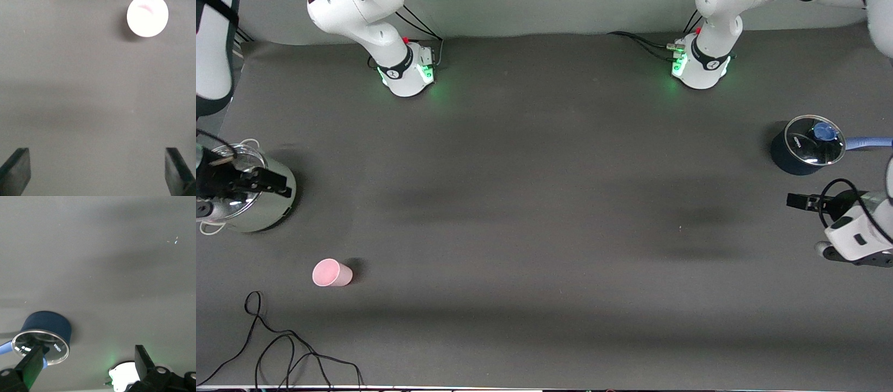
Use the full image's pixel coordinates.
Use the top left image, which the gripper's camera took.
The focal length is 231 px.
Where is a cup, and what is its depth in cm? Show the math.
Pixel: (147, 15)
Endpoints: (127, 15), (168, 15)
Apparent span = 168 - 127 = 41 px
Physical span ≈ 8.5 cm
Distance = focal length · physical span / apparent span = 231 · 8.5 / 41 = 47.9 cm
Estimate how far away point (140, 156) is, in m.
0.571
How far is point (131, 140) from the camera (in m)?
0.563
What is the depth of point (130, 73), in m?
0.532
